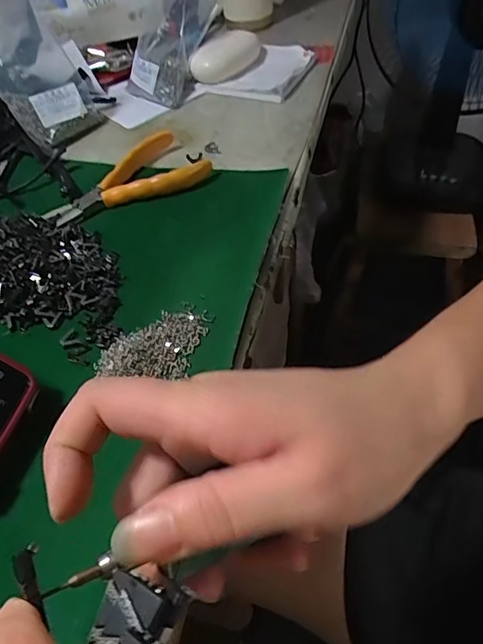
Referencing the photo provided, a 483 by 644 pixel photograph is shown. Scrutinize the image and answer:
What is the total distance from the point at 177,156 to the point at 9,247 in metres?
0.186

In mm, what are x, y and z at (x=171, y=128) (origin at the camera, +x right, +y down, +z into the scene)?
(-72, -200, 521)

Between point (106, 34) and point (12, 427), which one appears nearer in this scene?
point (12, 427)

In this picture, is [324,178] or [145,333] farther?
[324,178]

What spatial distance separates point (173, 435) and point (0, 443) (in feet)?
0.501

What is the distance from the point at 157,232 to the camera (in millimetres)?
416

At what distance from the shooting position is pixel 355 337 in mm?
1224

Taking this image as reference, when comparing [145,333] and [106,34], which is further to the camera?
[106,34]

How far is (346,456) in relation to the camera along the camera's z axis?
153 millimetres

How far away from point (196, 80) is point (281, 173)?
0.684ft

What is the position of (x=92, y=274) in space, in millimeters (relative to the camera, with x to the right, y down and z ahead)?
(-109, -34, 369)

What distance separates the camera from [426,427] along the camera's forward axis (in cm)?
17.7

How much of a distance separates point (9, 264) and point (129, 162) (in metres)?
0.151

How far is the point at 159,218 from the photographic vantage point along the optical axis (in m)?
0.423

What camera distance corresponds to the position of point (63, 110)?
1.640 ft

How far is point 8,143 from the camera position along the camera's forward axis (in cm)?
51.2

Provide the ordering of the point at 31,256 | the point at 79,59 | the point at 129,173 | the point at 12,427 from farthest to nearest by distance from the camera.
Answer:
the point at 79,59 → the point at 129,173 → the point at 31,256 → the point at 12,427

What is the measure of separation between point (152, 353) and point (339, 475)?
0.622 ft

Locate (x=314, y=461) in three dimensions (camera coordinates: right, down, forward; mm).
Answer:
(22, 42, 151)

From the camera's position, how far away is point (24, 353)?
0.333 meters

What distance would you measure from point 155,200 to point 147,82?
0.632 feet

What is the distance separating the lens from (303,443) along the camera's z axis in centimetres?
15.4

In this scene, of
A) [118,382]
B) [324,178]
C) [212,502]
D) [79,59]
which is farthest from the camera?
[324,178]
